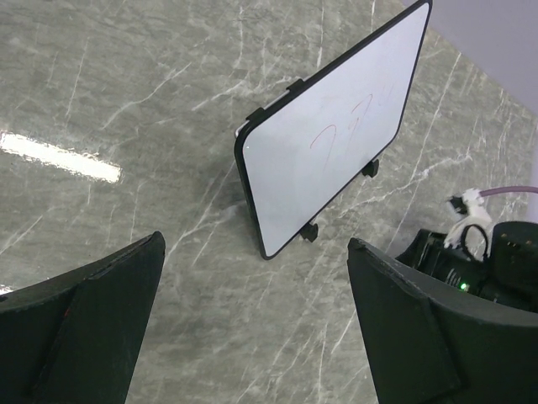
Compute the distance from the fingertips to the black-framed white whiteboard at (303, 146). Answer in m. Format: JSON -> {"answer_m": 0.197}
